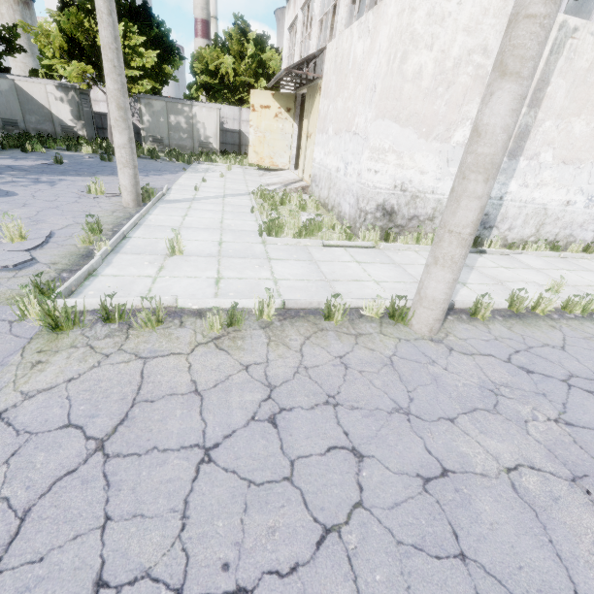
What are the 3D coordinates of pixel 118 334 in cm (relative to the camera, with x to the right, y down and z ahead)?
(-216, 46, 380)

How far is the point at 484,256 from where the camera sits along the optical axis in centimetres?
854

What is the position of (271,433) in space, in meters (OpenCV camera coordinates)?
(-0.23, 1.23, 2.78)

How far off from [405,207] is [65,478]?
8555 mm

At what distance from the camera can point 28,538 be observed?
1.92 m

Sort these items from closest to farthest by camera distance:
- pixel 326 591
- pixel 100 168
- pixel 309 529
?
pixel 326 591 < pixel 309 529 < pixel 100 168

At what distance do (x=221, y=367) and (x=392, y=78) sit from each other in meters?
7.26

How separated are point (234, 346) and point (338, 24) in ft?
39.2

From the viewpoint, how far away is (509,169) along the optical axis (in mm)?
8443

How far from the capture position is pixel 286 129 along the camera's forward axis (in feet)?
58.9

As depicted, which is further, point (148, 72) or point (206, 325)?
point (148, 72)

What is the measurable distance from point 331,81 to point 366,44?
3053mm

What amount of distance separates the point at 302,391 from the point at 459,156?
782 cm

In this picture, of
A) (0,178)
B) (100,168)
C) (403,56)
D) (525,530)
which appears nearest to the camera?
(525,530)

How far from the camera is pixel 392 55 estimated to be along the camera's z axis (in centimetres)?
697

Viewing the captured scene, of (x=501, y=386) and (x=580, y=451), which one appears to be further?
(x=501, y=386)

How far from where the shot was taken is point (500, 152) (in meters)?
3.44

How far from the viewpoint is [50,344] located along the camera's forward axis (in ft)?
11.5

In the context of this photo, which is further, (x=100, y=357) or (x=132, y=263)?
(x=132, y=263)

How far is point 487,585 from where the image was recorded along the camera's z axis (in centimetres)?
194

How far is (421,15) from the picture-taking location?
6479 mm

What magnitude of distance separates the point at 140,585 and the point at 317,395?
1.96m

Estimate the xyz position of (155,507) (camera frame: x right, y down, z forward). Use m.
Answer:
(-0.98, 1.46, 2.15)
